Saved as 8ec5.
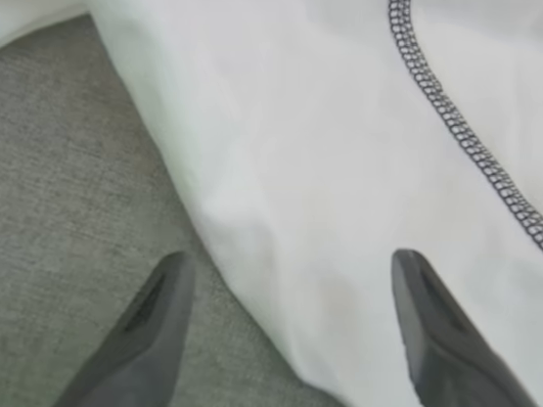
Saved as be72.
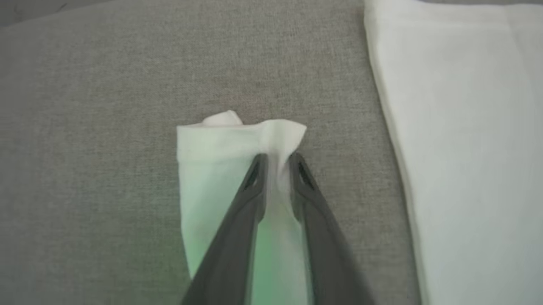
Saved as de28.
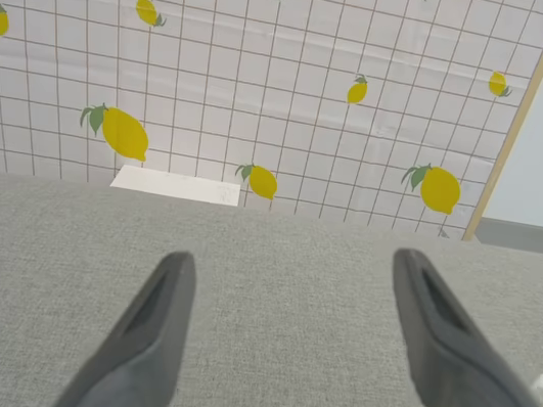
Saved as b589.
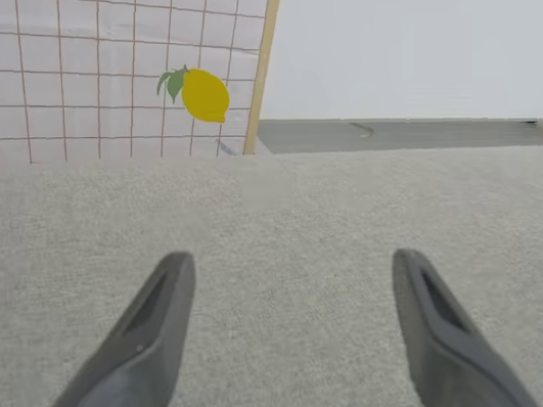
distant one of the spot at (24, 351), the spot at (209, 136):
spot at (209, 136)
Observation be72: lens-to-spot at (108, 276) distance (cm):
9.9
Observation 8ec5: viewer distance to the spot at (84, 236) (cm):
12.1
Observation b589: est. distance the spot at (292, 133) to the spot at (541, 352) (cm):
99.3
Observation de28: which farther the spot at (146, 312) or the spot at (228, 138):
spot at (228, 138)
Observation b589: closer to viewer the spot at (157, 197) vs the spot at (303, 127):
spot at (157, 197)
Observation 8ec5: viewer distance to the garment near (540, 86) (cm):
17.3
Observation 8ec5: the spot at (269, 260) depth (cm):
12.5
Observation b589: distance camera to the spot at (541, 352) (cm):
20.1
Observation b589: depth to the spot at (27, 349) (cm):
15.9
